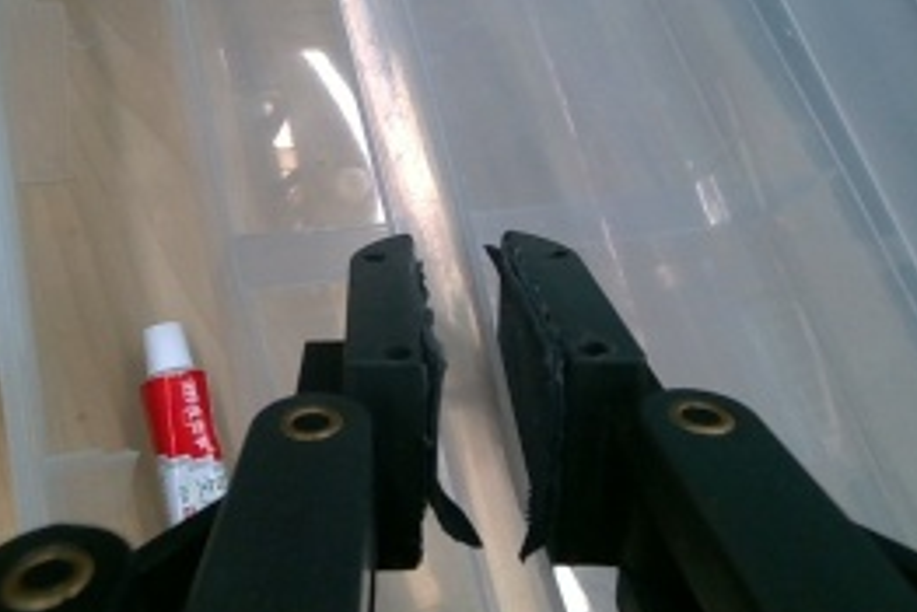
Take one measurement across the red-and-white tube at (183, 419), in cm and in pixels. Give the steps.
Actual size ≈ 2.0 cm
Edge pixels: (147, 427), (213, 414)
Size in pixels = √((213 - 147)² + (427 - 414)²) = 67 px
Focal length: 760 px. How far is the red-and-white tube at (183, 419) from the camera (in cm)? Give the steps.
Distance from the camera = focal length × actual size / size in pixels = 760 × 2.0 / 67 = 22.7 cm
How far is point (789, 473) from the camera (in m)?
0.063
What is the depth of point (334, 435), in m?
0.070
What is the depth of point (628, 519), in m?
0.077
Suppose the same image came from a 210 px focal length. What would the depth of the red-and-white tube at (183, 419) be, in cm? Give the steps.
Distance from the camera = focal length × actual size / size in pixels = 210 × 2.0 / 67 = 6.3 cm
